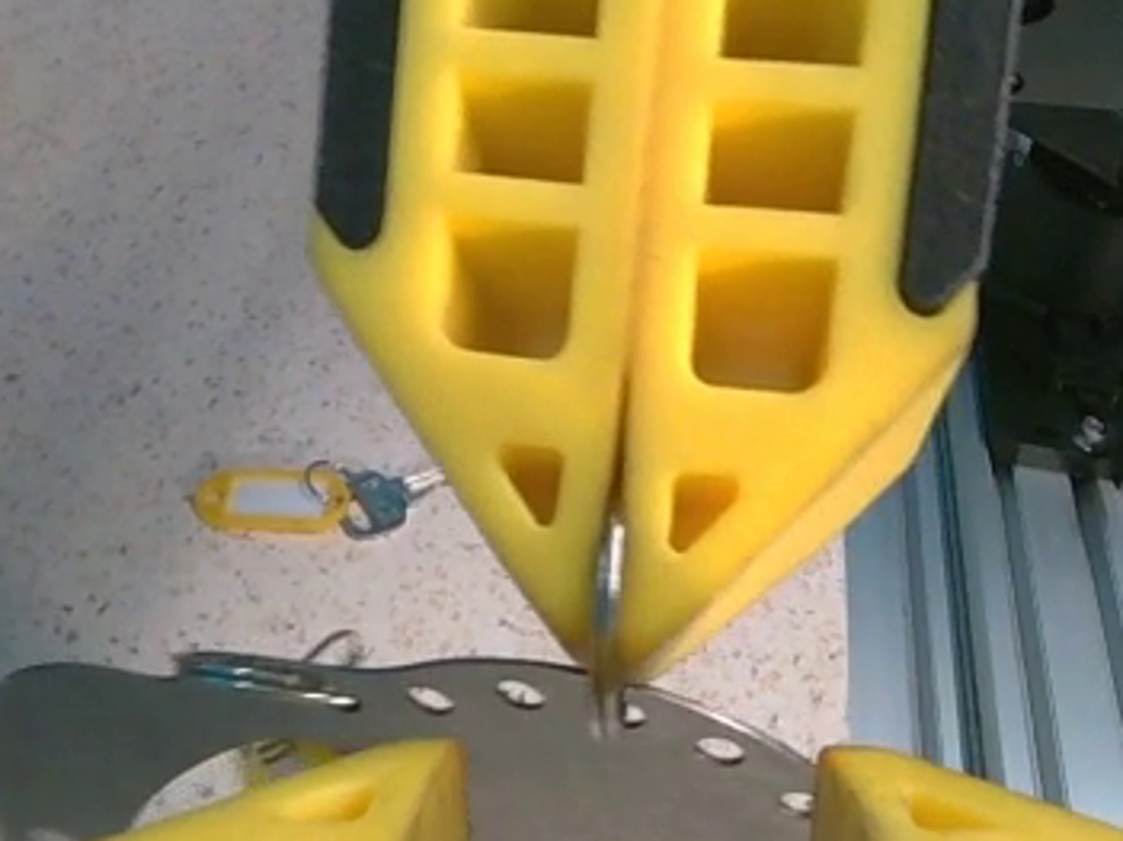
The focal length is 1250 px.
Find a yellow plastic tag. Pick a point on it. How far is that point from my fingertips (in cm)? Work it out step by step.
Where the fingertips would meet: pixel (640, 813), depth ≈ 9.3 cm
Yellow plastic tag: pixel (235, 500), depth ≈ 39.6 cm
Ahead = object depth − fingertip depth = 39.6 − 9.3 = 30.3 cm
Right of the fingertips ≈ -12.5 cm
Down from the fingertips ≈ 1.2 cm
Straight-line distance = √(ahead² + right² + down²) = √(30.3² + (-12.5)² + 1.2²) = 32.8 cm
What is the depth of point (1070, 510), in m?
0.443
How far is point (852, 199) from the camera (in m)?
0.089
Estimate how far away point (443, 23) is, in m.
0.092
